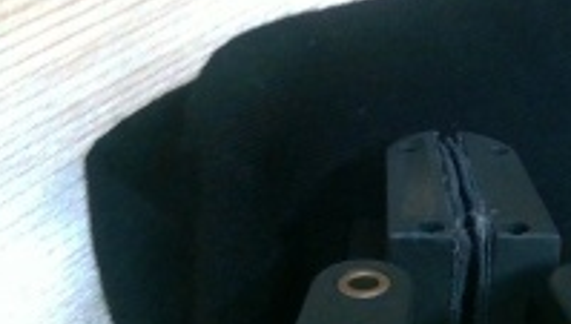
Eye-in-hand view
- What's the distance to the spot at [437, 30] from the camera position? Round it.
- 11 cm.
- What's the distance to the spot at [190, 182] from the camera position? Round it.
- 10 cm.
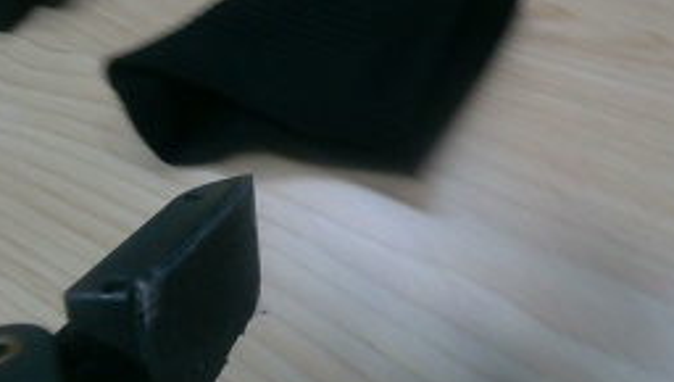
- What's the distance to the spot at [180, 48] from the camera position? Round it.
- 19 cm.
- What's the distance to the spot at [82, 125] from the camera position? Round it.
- 21 cm.
